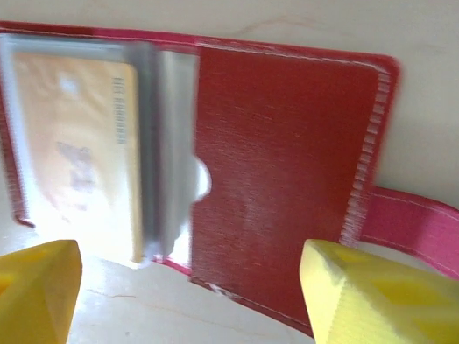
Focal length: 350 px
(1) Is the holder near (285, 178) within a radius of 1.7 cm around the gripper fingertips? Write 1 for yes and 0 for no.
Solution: 0
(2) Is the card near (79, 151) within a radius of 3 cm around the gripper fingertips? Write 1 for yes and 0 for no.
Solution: 0
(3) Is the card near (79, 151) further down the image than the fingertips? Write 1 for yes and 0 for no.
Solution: 0
